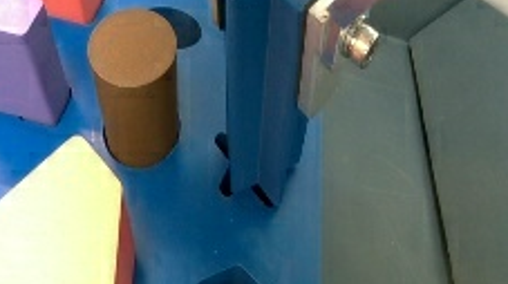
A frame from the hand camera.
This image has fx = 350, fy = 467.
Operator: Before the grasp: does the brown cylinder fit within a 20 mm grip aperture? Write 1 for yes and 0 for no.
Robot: 0
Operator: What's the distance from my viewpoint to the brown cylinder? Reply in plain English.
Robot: About 162 mm.
